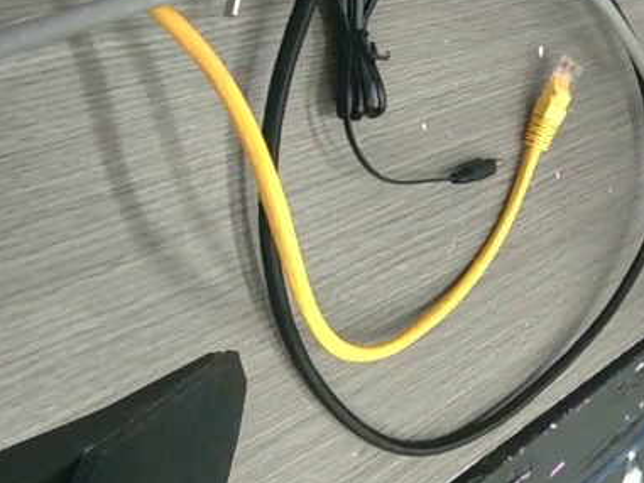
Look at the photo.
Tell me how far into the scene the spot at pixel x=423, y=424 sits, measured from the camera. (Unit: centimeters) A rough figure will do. About 33cm.
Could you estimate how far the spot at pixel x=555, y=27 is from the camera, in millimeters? I'd say 339mm.
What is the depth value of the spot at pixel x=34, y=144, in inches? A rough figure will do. The depth is 9in.
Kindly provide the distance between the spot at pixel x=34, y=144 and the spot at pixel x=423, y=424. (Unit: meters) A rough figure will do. That's roughly 0.20m.
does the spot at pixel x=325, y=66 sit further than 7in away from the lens yes
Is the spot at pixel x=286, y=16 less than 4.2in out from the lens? no
